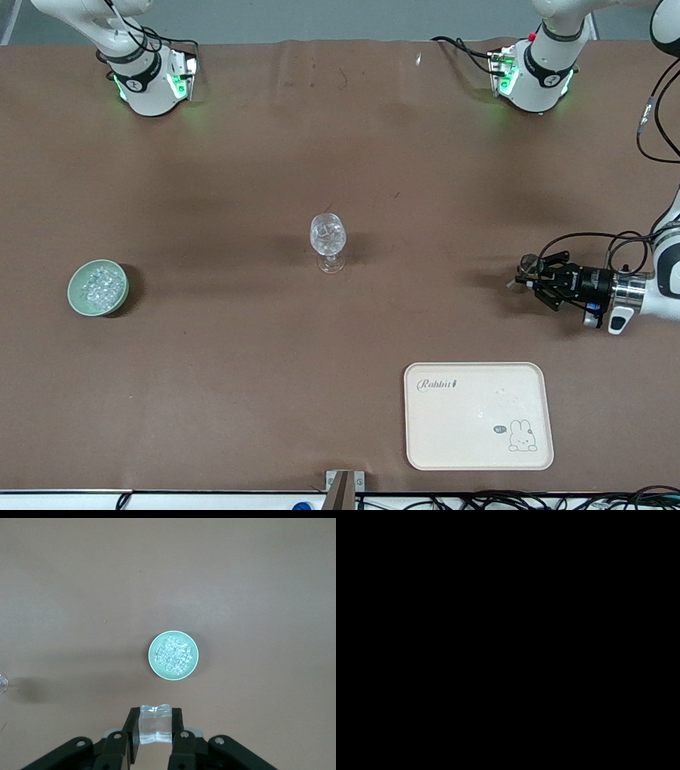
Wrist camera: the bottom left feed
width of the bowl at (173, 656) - 136 millimeters
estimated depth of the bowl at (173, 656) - 574 millimeters
